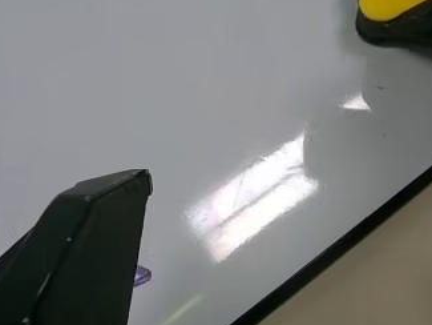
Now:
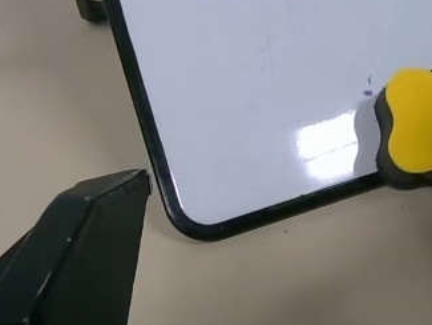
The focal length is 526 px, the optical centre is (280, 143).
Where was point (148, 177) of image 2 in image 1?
on the gripper
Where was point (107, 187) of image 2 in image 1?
on the gripper
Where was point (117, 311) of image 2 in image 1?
on the gripper
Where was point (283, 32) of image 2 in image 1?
hidden
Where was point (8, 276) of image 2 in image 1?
on the gripper
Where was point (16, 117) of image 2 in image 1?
out of view
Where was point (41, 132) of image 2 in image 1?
out of view
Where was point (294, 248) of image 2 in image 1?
out of view
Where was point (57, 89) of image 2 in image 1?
out of view
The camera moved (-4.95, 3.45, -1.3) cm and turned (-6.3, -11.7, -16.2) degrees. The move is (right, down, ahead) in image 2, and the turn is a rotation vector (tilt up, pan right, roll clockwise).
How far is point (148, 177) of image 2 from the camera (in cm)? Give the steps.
Match in image 1: it moves with the camera, so can't triangulate
Estimated depth ≈ 10.8 cm
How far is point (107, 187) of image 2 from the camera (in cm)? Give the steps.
Match in image 1: it moves with the camera, so can't triangulate
Estimated depth ≈ 8.6 cm
